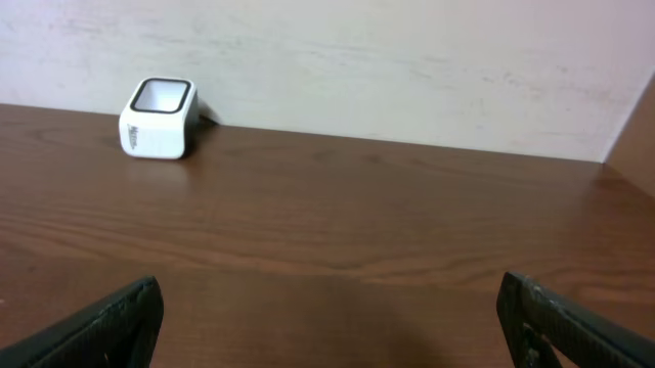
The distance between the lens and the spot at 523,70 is 55.5 cm.
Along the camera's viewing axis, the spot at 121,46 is 54.2 cm out.
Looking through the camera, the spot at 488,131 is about 61.0 cm away.
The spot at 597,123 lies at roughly 60.1 cm from the camera.
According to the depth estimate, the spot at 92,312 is 7.2 cm from the camera.
